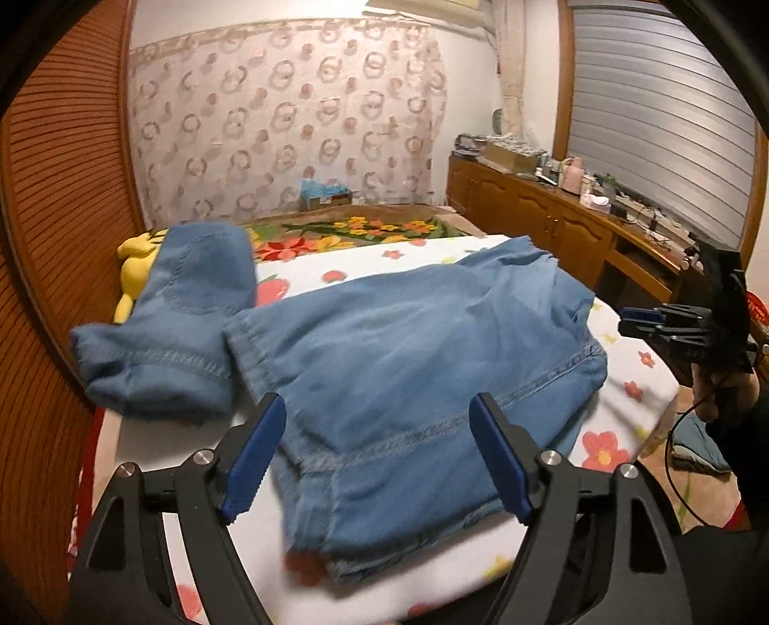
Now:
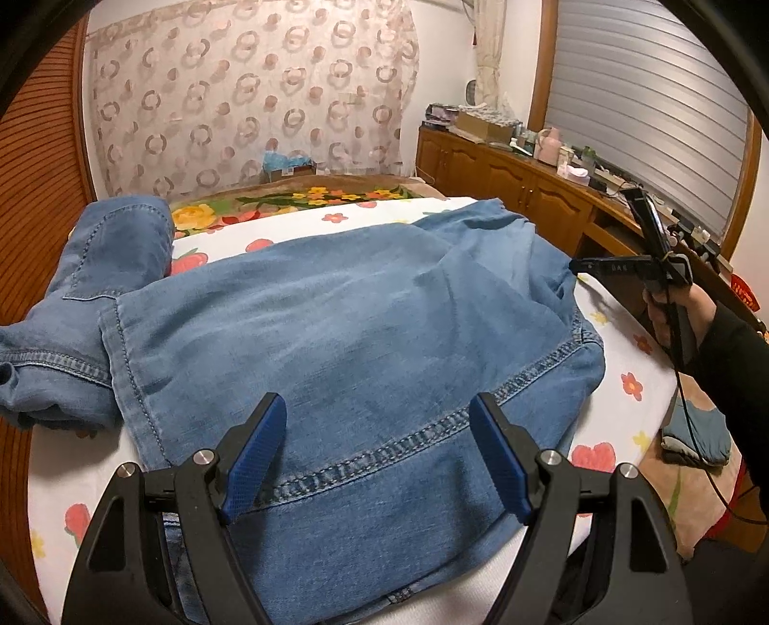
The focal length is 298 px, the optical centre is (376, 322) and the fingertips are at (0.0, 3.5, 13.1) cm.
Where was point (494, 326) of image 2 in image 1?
[525, 342]
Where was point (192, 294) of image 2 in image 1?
[309, 313]
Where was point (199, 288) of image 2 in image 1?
[313, 309]
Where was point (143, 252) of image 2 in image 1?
[242, 275]
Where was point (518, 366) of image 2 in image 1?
[543, 369]
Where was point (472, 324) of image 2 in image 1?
[510, 340]
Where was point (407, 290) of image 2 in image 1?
[463, 316]
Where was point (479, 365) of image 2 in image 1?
[517, 367]
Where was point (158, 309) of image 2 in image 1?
[285, 323]
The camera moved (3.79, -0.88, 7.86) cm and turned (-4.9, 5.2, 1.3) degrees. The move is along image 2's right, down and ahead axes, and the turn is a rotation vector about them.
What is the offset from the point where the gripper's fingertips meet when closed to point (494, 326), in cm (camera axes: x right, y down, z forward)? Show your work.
Same point in image 1: (525, 342)
Lens distortion: too large to triangulate
Estimated depth ≈ 18.9 cm
Right of the camera ≈ 8.0 cm
Down from the camera ≈ 0.3 cm
Offset = (right, down, depth) - fingertips = (8.0, 0.3, 18.9) - (0.0, 3.5, 13.1) = (8.0, -3.2, 5.8) cm
If I closed now, would that point be between the fingertips? no
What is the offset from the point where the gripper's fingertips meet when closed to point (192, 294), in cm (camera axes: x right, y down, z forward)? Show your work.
Same point in image 1: (309, 313)
Lens distortion: too large to triangulate
Estimated depth ≈ 17.0 cm
Right of the camera ≈ -12.2 cm
Down from the camera ≈ -1.8 cm
Offset = (right, down, depth) - fingertips = (-12.2, -1.8, 17.0) - (0.0, 3.5, 13.1) = (-12.2, -5.3, 3.9) cm
If I closed now, would that point be between the fingertips? no
